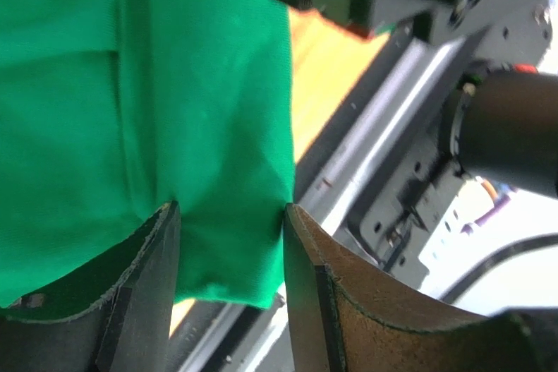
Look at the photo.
With respect to the gripper, is the green cloth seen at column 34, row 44 located on the left or on the right? Left.
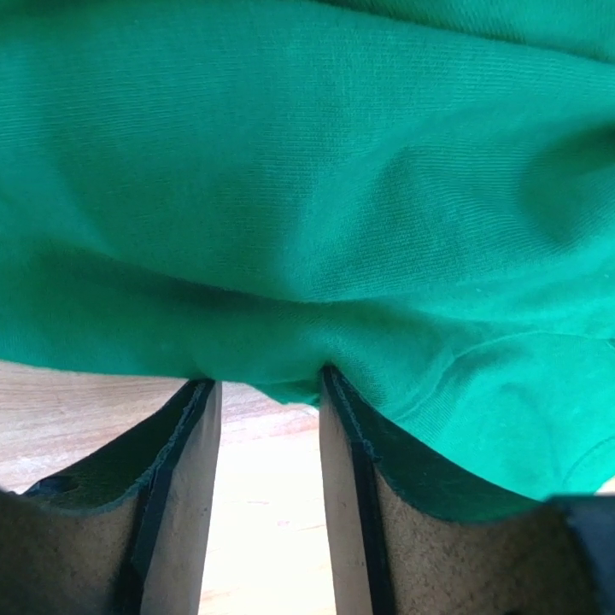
With respect to the gripper, is the green cloth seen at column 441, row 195 located on the left or on the right? Right.
